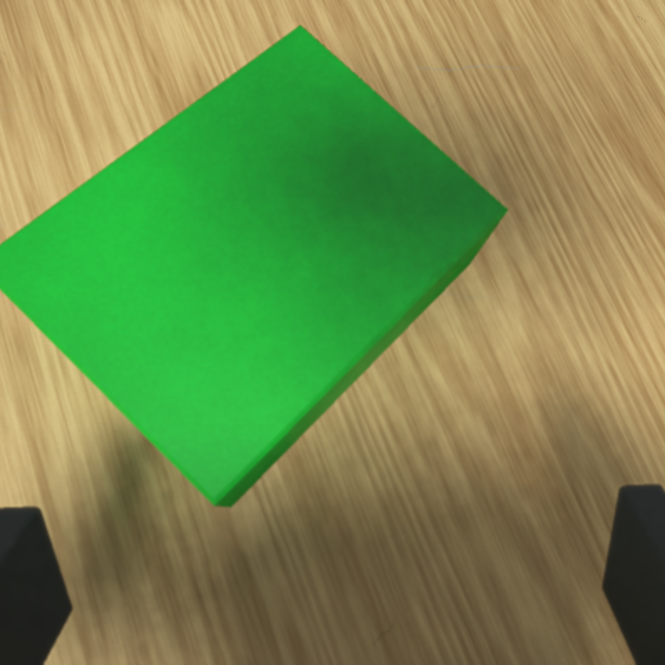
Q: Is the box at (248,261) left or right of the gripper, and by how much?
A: 16 mm to the left.
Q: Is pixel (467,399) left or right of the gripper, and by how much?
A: 27 mm to the right.
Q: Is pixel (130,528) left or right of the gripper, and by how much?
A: 41 mm to the left.
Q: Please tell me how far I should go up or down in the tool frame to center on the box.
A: 33 mm up.
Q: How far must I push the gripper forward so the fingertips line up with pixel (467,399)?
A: About 47 mm.
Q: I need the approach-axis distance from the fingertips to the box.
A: About 34 mm.
